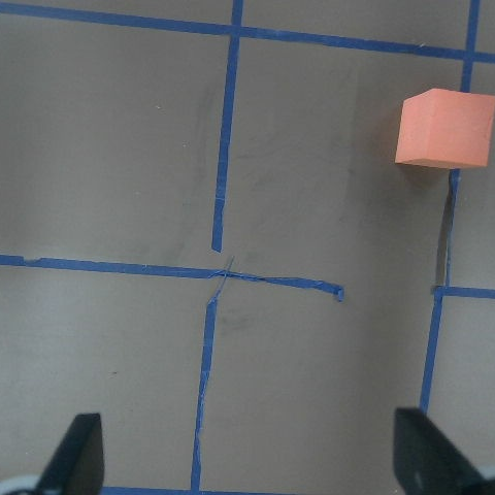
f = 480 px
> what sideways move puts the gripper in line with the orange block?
7.7 inches to the right
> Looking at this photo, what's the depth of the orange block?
approx. 16.7 inches
